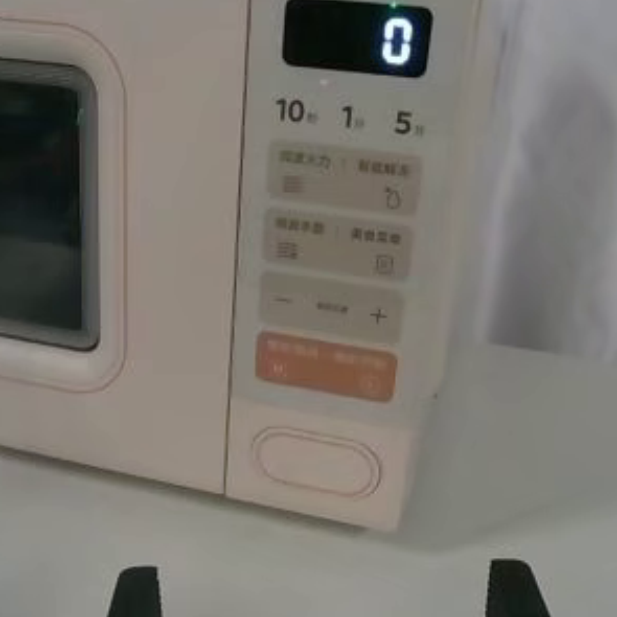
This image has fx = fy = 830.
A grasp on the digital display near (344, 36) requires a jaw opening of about 0.023 m.
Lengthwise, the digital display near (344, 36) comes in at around 0.051 m.
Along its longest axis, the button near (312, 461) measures 0.055 m.
